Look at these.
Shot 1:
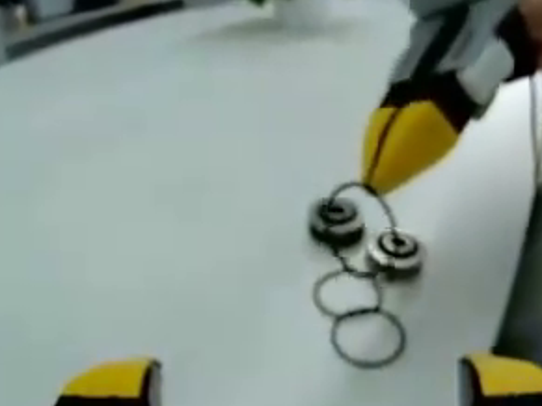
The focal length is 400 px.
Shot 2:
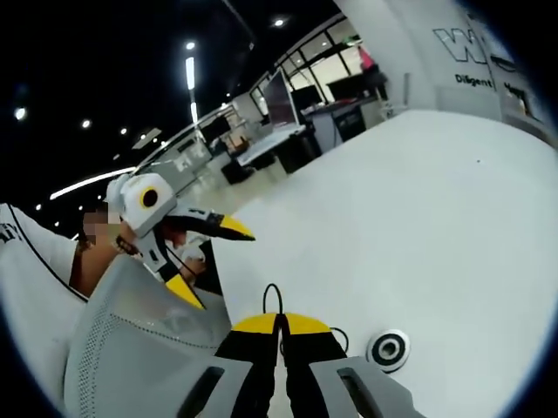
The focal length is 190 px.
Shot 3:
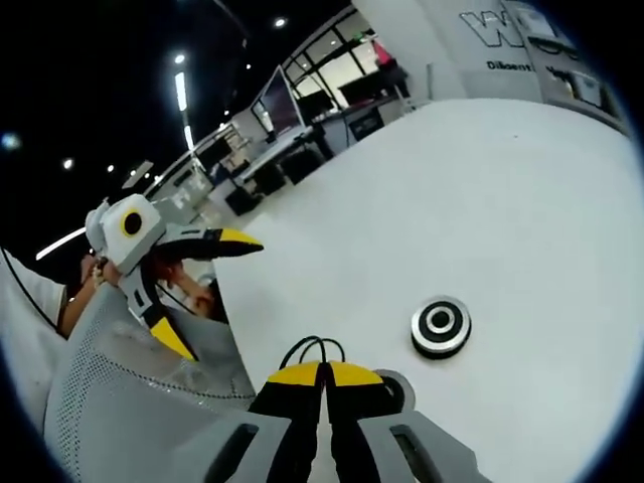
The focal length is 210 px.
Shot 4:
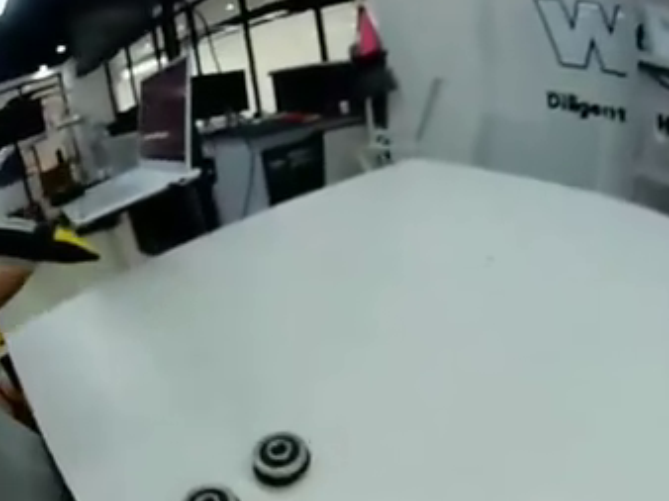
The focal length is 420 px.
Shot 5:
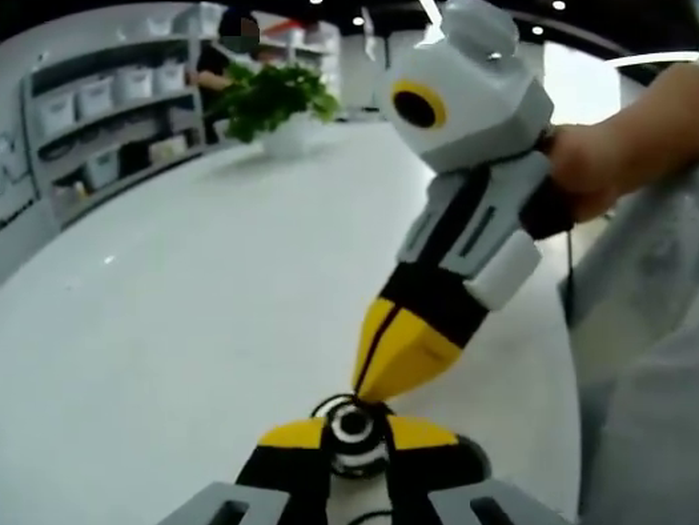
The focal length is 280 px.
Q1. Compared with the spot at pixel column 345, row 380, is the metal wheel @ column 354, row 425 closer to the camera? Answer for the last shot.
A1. yes

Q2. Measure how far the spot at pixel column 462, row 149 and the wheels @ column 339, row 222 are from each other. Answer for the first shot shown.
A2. 218 millimeters

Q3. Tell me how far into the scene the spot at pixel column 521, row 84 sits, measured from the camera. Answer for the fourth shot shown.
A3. 2148 millimeters

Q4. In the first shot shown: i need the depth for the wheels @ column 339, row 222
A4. 284 millimeters

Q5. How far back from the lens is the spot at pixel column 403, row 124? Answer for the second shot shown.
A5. 547 millimeters

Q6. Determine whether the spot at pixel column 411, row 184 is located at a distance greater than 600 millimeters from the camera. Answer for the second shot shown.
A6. no

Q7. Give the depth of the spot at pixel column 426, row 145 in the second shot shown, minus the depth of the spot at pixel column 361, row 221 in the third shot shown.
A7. 80 millimeters

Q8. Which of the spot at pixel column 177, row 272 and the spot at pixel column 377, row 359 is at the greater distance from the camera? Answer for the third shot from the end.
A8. the spot at pixel column 177, row 272

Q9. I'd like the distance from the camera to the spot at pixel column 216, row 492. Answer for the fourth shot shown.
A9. 245 millimeters

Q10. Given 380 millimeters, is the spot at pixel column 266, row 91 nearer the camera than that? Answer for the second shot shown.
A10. no

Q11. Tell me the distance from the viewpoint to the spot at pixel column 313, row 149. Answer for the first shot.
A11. 412 millimeters

